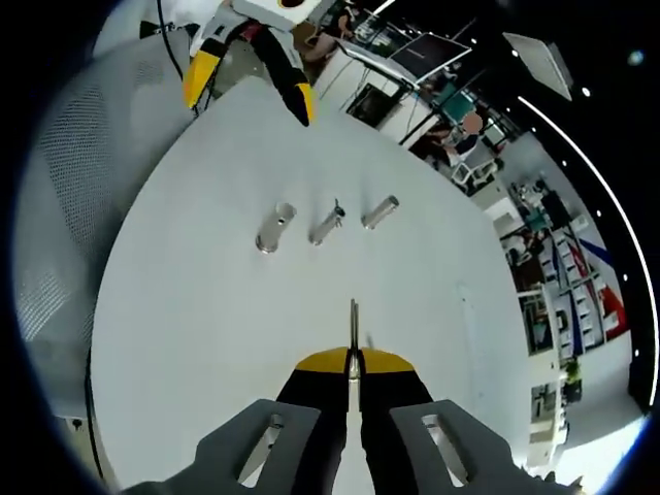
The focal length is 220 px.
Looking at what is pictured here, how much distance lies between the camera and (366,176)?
0.41 meters

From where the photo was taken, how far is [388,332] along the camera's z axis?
0.27 metres

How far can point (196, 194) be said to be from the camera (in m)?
0.21

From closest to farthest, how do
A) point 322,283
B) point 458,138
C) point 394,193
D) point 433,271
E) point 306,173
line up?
1. point 322,283
2. point 306,173
3. point 433,271
4. point 394,193
5. point 458,138

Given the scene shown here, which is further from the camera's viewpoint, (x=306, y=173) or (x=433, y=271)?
(x=433, y=271)

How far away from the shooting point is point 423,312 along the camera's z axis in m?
0.33

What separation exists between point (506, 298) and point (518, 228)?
11.465 ft

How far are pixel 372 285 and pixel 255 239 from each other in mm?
163

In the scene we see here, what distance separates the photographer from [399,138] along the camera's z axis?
2.00 m

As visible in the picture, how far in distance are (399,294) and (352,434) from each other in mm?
207

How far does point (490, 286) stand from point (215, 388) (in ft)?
2.27

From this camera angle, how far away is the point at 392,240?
0.36 metres

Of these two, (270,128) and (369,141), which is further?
(369,141)

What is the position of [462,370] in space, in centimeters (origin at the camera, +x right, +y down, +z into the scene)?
(22.2, 22.2, 32.1)

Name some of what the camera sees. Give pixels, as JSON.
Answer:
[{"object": "cotter pin", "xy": [353, 325]}]

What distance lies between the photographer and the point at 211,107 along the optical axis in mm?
275

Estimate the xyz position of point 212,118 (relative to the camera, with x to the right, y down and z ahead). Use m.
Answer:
(-0.220, -0.226, 0.266)

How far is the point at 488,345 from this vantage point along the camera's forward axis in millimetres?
410
